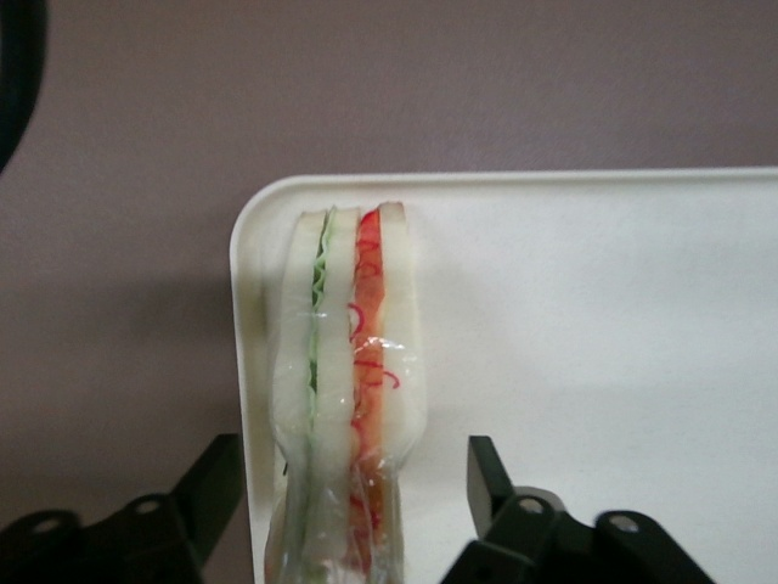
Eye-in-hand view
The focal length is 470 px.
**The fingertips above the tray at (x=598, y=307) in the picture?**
No

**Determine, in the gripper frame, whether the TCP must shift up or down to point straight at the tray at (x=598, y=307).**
Up

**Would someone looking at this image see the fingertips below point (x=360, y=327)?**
Yes

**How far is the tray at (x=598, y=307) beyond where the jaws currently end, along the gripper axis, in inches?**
2.5 inches

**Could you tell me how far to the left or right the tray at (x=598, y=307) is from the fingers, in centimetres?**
Right 10.9 centimetres

